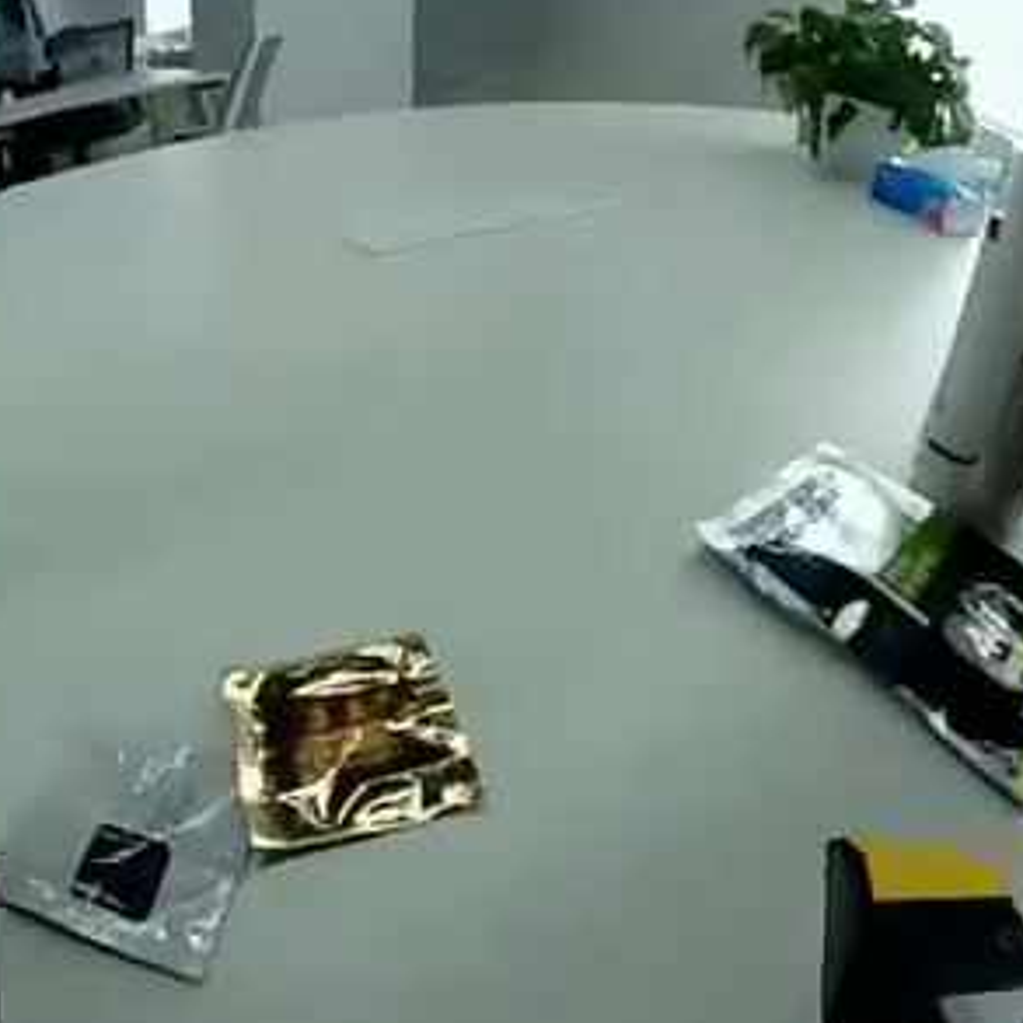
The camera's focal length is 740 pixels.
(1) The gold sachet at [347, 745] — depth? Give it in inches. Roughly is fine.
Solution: Looks like 8 inches.
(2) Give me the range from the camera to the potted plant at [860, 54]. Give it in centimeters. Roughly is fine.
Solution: 75 centimeters or so.
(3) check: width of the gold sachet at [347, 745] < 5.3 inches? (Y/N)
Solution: Y.
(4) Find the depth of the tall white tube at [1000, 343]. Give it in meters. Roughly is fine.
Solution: That's 0.22 meters.
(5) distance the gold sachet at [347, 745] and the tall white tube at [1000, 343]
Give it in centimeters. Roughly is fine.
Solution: About 28 centimeters.
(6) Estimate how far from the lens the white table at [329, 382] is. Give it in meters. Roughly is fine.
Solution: The camera is 0.36 meters from the white table at [329, 382].
